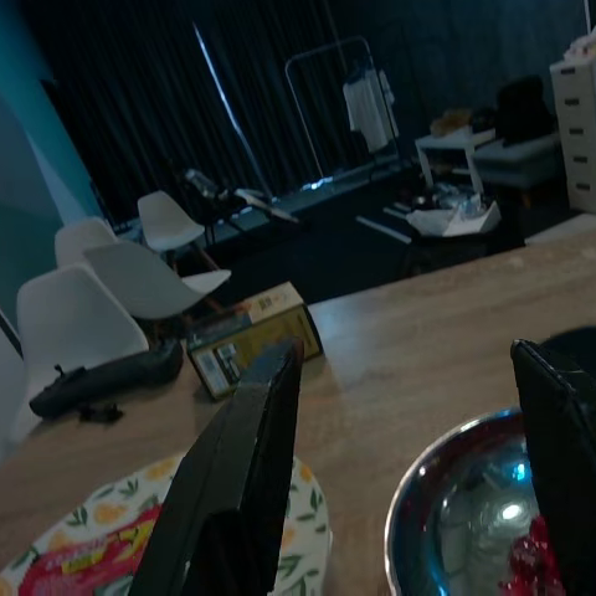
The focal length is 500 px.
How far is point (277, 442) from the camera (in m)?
0.081
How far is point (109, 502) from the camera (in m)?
0.362
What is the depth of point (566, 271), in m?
0.563
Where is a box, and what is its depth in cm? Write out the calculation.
Location: (224, 342)
Edge pixels: (195, 367), (309, 314)
Apparent size = √((309 − 195)² + (367 − 314)²) = 126 px
True size ≈ 13.1 cm
Distance = focal length × true size ÷ apparent size = 500 × 13.1 ÷ 126 = 52.0 cm
